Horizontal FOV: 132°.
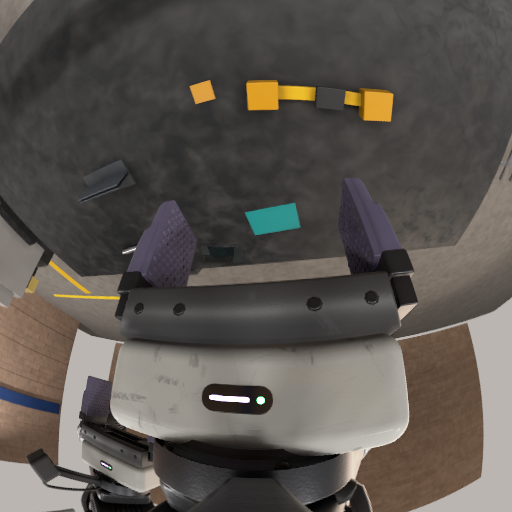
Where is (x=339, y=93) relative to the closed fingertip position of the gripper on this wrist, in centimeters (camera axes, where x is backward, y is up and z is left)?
(-9.2, 18.6, -10.6)

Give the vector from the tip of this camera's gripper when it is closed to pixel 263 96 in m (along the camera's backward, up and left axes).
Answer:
(-0.104, 0.177, -0.007)

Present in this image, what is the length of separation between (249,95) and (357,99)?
0.489 ft

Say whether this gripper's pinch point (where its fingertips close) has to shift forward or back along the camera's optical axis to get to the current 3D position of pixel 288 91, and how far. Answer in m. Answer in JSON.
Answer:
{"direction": "forward", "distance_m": 0.106}

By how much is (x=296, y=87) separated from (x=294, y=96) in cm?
1.4

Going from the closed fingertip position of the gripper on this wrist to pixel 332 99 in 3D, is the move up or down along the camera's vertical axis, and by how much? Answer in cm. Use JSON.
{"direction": "up", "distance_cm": 18.0}

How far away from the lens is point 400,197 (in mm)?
372

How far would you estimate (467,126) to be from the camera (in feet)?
0.704

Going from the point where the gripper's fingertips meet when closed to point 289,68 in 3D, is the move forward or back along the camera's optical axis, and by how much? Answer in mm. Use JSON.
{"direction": "forward", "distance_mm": 85}

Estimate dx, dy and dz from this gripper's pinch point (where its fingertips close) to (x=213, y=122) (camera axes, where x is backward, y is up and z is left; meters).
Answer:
(-0.154, 0.170, 0.065)

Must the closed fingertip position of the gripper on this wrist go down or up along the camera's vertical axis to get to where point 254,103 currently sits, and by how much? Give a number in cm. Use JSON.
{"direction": "up", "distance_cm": 17.1}

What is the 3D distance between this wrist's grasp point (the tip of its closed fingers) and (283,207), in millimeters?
298

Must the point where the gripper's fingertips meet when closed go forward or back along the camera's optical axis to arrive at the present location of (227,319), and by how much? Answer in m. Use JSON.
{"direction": "back", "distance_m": 0.064}

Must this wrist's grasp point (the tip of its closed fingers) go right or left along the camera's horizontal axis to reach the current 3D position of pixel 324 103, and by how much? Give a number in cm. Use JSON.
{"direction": "right", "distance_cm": 8.8}

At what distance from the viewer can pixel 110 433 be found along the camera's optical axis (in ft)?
0.508

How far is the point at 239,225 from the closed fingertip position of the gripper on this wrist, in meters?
0.338

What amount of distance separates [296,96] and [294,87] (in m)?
0.014

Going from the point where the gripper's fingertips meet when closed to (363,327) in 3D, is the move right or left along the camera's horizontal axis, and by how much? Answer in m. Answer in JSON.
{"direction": "right", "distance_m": 0.027}

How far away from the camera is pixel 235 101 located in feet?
0.840

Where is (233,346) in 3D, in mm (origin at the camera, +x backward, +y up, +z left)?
(-61, -26, 7)
